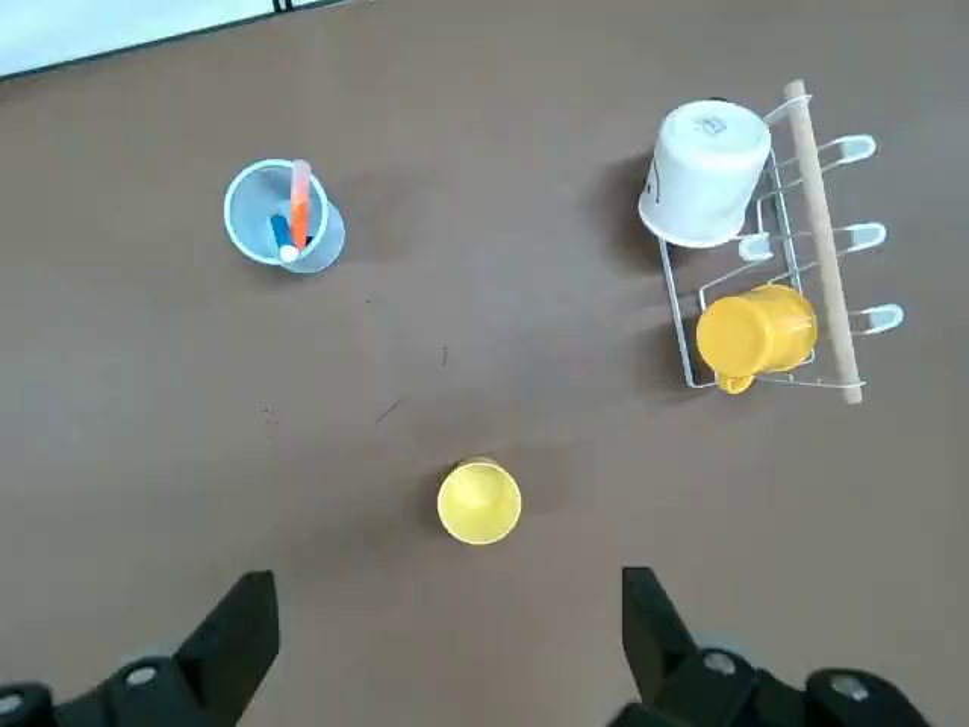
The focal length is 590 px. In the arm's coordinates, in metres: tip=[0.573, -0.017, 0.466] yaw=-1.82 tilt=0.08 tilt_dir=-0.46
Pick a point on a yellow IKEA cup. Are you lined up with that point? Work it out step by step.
Yellow IKEA cup: pixel (754, 332)
Spot straight below the gripper: (472, 403)
Gap right in the image ≈ 0.220 m
Gap up in the image ≈ 0.068 m
Image right, in the arm's axes = (cos(yaw), sin(yaw)) = (cos(-1.82), sin(-1.82)) = (-0.247, -0.969)
Image up, in the arm's axes = (-sin(yaw), cos(yaw)) = (0.969, -0.247)
Move = gap right × image right + gap up × image up = 0.220 × (-0.247, -0.969) + 0.068 × (0.969, -0.247) = (0.012, -0.230) m
New position = tip + move = (0.573, -0.017) + (0.012, -0.230) = (0.585, -0.247) m
Length of the move = √(0.012² + (-0.230)²) = 0.230 m
Lined up (within 0.02 m)? 0.230 ≥ 0.02, so no
